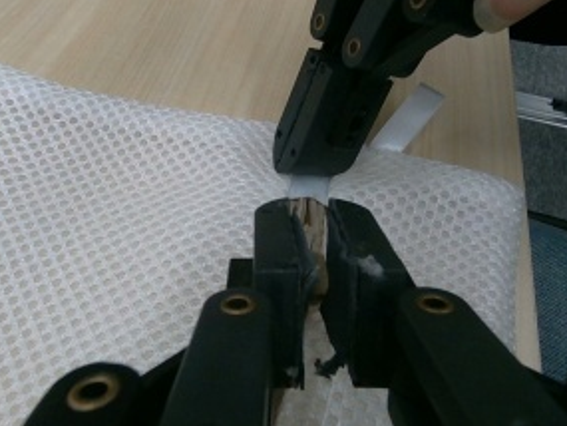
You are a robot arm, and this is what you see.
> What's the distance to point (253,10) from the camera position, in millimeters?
200 mm
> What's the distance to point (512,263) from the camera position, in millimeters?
134 mm
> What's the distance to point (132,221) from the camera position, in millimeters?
133 mm
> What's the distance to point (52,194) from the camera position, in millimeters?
136 mm
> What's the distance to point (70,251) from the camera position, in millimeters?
128 mm
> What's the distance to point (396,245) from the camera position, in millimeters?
134 mm
